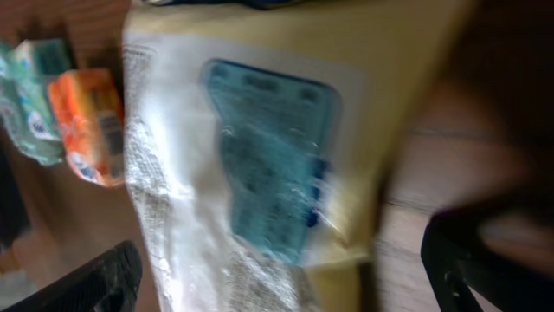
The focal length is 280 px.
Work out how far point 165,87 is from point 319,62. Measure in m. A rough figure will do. 0.05
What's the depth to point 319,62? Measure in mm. 61
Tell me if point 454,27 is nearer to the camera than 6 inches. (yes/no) Yes.
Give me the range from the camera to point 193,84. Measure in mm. 79
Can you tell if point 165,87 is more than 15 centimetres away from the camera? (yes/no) No.
